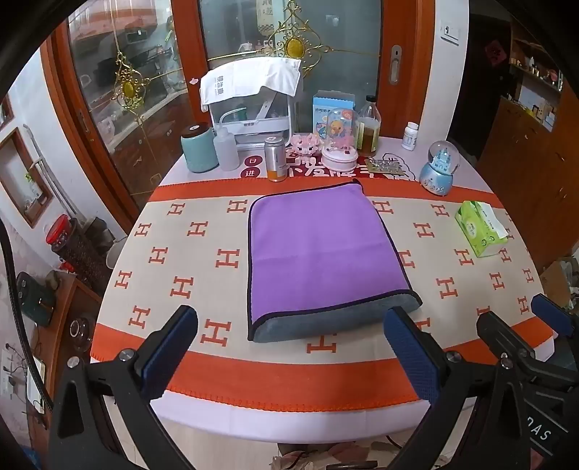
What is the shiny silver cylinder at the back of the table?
a metal can
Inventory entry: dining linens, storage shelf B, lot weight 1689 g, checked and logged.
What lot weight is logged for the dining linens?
The logged lot weight is 1689 g.
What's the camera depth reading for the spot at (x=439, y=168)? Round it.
47 centimetres
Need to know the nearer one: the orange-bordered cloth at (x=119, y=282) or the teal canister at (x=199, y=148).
the orange-bordered cloth
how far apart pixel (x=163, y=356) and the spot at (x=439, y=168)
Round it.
66 centimetres
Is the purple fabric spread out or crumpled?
It is spread out mostly flat, with its near edge turned over.
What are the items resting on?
a table covered with a patterned cloth
